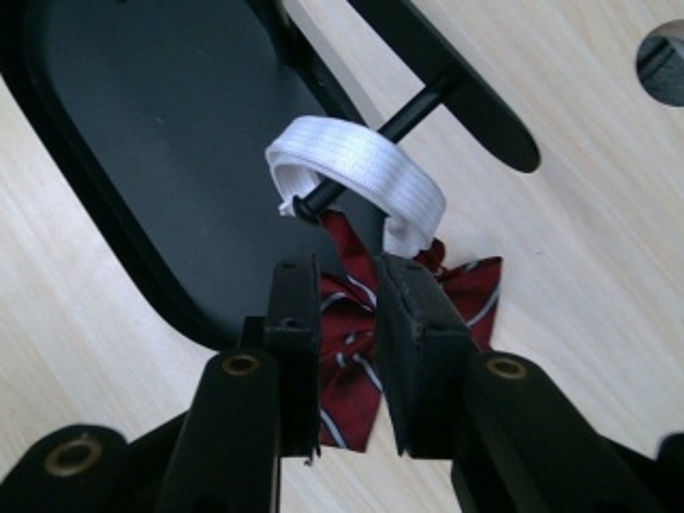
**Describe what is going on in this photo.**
A two-jawed black gripper is reaching over a pale wooden surface, with its jaws around a dark red striped bow tie. The bow tie's white elastic band is looped over a black peg on a stand with a dark base.

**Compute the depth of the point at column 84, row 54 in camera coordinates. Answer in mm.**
roughly 279 millimeters

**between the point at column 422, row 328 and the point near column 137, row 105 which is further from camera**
the point near column 137, row 105

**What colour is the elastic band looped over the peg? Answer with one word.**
White

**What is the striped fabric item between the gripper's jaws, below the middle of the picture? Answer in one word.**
Bowtie

